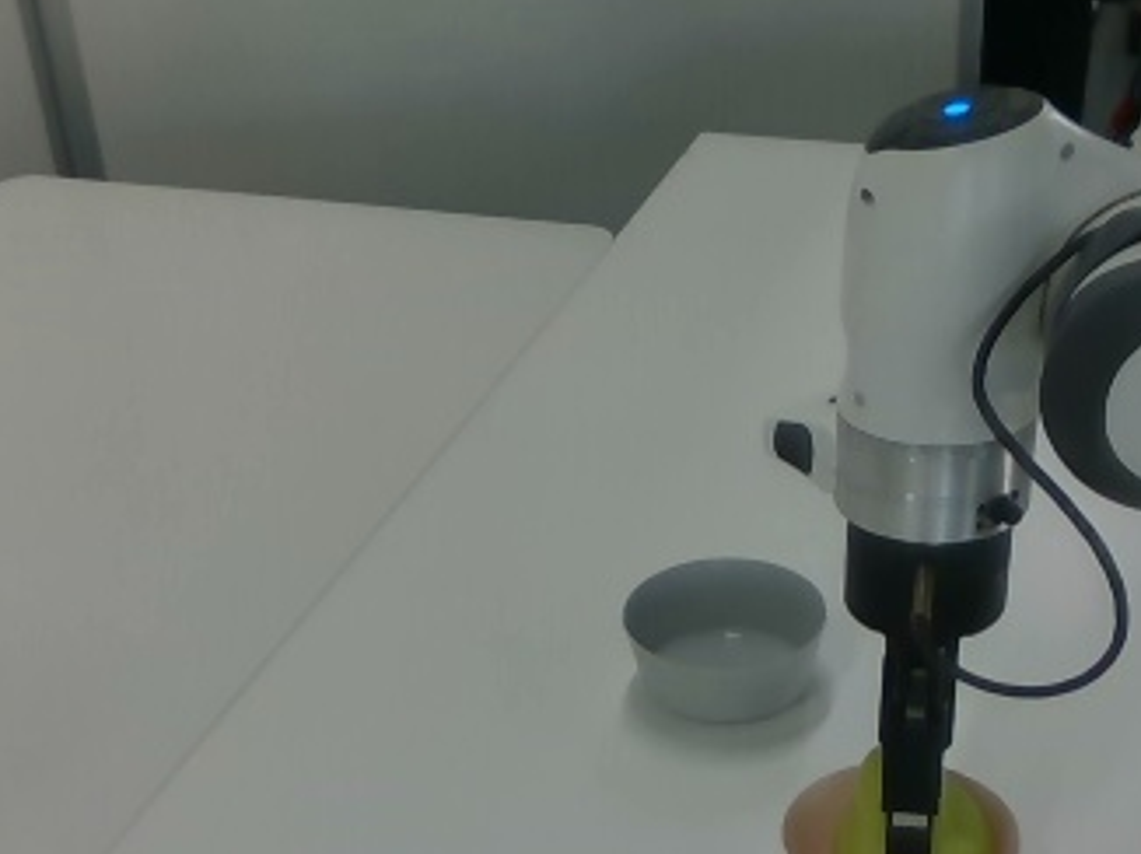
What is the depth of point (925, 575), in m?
0.937
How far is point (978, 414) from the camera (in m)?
0.886
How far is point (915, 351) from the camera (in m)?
0.871
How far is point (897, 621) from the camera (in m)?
0.949
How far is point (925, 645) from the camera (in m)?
0.951
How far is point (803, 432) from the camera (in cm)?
95.9
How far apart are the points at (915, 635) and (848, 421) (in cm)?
10.3
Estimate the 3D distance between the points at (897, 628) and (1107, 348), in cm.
20.0
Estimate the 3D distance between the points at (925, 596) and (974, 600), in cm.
2.3
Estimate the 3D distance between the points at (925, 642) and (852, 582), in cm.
4.3
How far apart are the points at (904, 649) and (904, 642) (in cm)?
0.4
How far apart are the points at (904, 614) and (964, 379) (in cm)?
11.6
